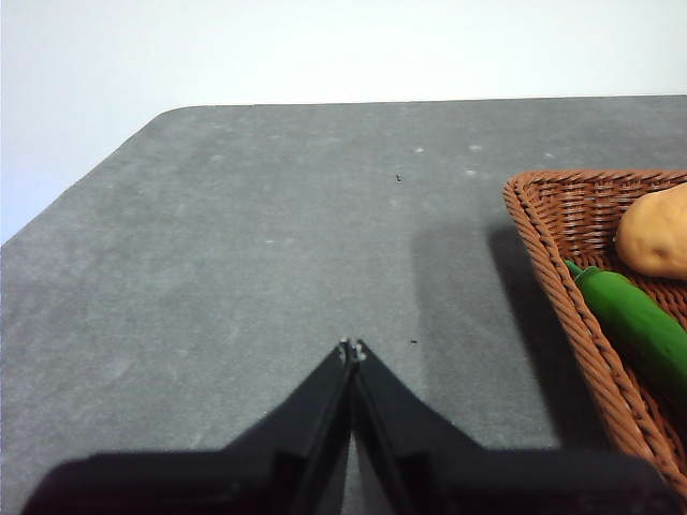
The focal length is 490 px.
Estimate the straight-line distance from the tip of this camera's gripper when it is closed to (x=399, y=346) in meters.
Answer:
0.184

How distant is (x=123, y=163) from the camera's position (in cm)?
57.5

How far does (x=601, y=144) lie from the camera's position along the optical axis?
576 millimetres

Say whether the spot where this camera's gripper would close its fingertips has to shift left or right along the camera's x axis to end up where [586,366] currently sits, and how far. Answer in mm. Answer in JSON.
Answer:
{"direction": "right", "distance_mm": 97}

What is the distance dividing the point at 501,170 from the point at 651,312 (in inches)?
11.65

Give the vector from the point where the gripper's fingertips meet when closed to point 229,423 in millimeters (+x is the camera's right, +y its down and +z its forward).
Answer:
(-66, 58, 136)

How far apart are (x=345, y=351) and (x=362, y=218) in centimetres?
32.7

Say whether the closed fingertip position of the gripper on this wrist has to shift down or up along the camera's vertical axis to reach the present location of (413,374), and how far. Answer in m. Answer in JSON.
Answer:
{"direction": "down", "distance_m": 0.038}

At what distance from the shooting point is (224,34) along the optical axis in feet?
2.294

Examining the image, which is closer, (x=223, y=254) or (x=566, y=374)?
(x=566, y=374)

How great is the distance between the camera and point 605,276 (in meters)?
0.284

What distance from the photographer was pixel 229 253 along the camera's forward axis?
39.9 cm

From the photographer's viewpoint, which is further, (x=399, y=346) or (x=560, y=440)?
(x=399, y=346)

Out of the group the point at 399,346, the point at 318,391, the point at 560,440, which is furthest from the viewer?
the point at 399,346

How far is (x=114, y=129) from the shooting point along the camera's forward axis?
0.759m

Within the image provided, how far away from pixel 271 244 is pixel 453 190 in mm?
194

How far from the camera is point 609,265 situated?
13.79 inches

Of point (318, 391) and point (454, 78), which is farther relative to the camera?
point (454, 78)

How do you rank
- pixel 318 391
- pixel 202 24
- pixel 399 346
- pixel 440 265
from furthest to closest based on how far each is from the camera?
pixel 202 24
pixel 440 265
pixel 399 346
pixel 318 391

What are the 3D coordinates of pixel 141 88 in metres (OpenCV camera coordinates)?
(-0.316, -0.255, 0.735)

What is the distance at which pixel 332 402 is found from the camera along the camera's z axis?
0.095 m

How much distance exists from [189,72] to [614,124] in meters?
0.595

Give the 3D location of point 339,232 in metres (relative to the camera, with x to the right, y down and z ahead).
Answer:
(-0.010, -0.023, 0.423)

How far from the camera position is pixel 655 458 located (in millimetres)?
170

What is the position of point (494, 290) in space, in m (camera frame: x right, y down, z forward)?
(0.102, 0.023, 0.348)

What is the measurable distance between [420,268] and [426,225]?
68 millimetres

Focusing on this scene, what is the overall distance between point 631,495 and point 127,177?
0.571m
